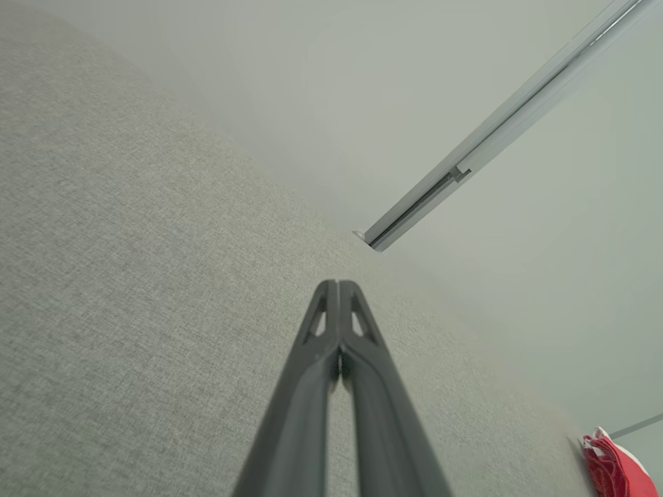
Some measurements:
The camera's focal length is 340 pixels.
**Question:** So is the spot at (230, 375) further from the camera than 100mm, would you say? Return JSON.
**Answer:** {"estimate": true}

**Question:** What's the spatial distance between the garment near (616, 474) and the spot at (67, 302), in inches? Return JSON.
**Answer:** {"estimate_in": 24.9}

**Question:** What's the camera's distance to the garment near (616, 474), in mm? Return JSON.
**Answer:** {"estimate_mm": 415}

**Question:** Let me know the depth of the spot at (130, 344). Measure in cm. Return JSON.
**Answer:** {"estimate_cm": 17.5}

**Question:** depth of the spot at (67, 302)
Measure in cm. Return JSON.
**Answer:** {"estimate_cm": 17.0}

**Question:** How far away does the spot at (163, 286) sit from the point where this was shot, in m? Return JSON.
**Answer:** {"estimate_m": 0.208}

